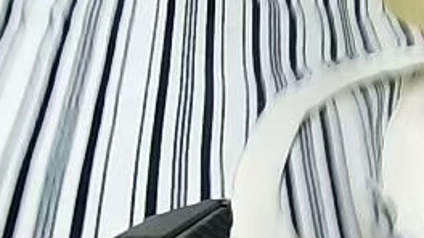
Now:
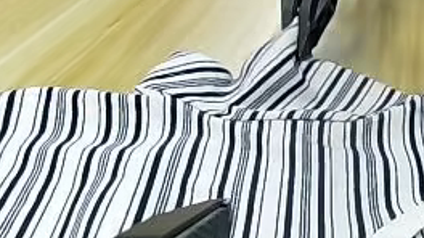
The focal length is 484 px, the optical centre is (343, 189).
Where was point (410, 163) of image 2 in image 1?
[321, 19]
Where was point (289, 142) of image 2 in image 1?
out of view
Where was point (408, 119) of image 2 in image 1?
out of view
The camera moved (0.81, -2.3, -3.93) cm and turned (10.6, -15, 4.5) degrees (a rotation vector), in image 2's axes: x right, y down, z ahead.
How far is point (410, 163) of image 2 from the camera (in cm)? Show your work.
Same point in image 1: (321, 19)
Lens distortion: small
Without the rotation = (321, 19) rotated by (-10.6, 15, -4.5) degrees = (438, 110)
Disparity in y = 110 - 163 = -53 px
Pixels from centre = 110 - 189 = -79 px
Depth = (focal length * move down - pixels from centre * move ahead) / disparity = (484 * (-2.3) - (-79) * (-3.93)) / (-53) = (-1113.2 - 310.47) / (-53) = -1423.67 / (-53) = 26.9 cm
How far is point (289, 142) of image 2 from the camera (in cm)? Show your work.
Same point in image 1: out of view, so can't triangulate
Depth by eye ≈ 28.2 cm
